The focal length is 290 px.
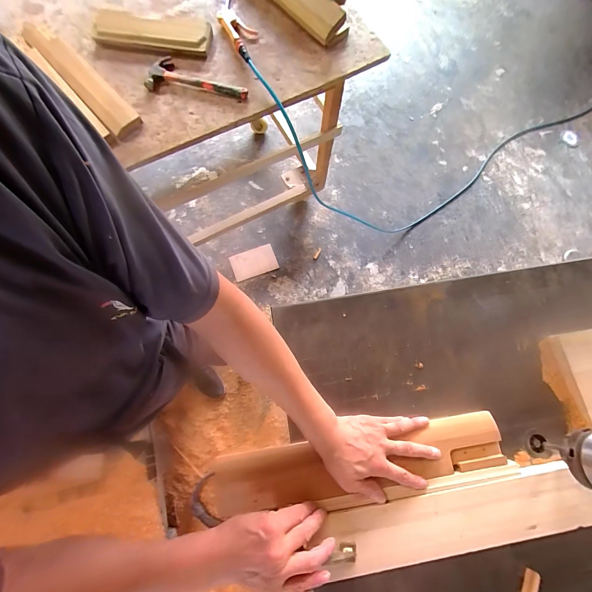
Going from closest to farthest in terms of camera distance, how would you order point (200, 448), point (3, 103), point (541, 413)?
point (3, 103)
point (541, 413)
point (200, 448)

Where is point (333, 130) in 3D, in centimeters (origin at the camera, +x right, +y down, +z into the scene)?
(14.2, -61.5, 111.5)

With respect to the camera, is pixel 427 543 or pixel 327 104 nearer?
pixel 427 543

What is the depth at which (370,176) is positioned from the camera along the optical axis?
1.72 m

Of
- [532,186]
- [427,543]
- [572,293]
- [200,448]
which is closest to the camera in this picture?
[427,543]

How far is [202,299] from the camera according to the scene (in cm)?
32.4

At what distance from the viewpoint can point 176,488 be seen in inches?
47.67

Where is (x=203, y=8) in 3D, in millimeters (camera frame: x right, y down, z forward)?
(-295, -911, 968)

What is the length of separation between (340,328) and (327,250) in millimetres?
1099

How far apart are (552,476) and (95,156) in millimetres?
690

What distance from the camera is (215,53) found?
2.902 ft

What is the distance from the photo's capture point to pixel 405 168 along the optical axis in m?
1.71

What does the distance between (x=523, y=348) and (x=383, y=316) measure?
0.860ft

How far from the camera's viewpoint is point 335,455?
0.40m

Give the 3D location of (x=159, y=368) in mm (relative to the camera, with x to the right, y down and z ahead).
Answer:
(-216, 118, 457)

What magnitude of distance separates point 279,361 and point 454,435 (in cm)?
31.3

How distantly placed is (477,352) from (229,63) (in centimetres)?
99.8

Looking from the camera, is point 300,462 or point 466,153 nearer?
point 300,462

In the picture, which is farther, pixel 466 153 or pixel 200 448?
pixel 466 153

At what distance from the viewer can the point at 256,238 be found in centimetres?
162.5

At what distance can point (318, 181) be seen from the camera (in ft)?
4.66

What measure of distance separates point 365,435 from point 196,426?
1097mm

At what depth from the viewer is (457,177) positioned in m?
1.70
